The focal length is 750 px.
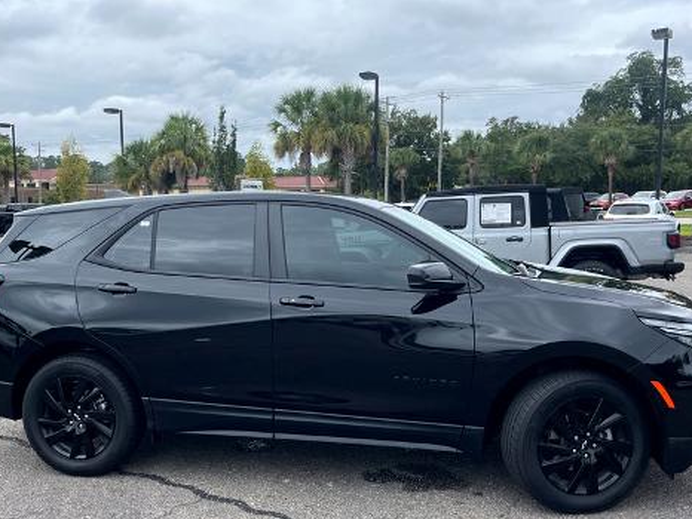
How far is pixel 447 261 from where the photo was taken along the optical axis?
13.1 ft

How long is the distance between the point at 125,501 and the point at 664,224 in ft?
27.9

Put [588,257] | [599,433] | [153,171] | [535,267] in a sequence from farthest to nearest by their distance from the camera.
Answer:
[153,171] → [588,257] → [535,267] → [599,433]

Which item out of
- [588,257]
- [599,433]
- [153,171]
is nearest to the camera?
[599,433]

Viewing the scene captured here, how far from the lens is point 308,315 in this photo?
3974mm

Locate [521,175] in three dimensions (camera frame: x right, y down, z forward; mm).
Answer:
(14714, -7007, 64028)

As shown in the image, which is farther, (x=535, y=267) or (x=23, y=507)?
(x=535, y=267)

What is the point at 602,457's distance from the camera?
381 cm

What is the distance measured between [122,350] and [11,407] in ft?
2.90

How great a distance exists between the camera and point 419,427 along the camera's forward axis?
390cm

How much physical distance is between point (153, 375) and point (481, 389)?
5.90ft

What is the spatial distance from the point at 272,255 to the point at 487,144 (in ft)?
198

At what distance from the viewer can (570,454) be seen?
3795 mm

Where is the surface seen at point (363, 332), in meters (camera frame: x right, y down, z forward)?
(0.09, 0.38, 3.90)

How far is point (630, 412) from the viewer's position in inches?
148

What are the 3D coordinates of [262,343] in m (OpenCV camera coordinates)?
(-0.45, 0.45, 4.02)

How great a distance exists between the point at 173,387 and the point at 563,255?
732 centimetres

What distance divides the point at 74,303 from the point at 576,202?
1187 centimetres

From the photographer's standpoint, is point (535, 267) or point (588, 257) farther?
point (588, 257)

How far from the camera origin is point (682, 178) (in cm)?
6505

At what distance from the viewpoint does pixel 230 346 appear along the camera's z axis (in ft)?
13.3

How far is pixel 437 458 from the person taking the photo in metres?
4.64

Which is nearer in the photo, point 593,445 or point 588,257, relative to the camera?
point 593,445
